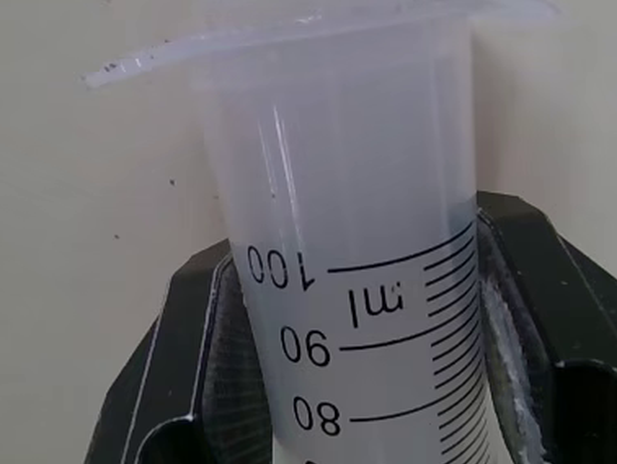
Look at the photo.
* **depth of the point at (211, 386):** 3in.
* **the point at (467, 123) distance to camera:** 3in.
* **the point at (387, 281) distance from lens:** 3in.
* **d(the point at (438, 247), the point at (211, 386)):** 1in.
